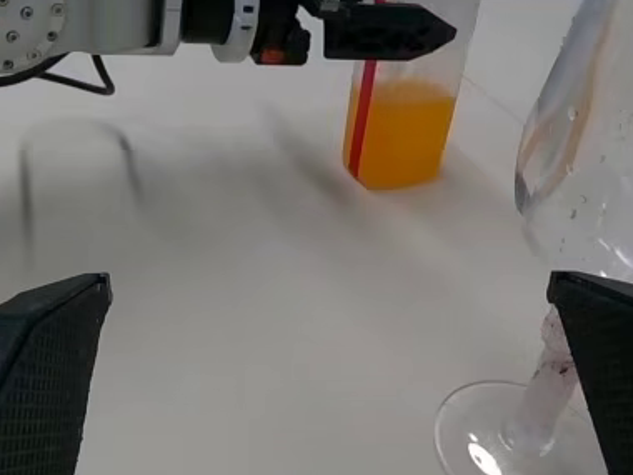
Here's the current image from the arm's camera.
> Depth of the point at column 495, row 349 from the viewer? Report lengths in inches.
11.6
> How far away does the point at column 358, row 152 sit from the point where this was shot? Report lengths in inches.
15.5
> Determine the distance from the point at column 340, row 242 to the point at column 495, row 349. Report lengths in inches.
3.8
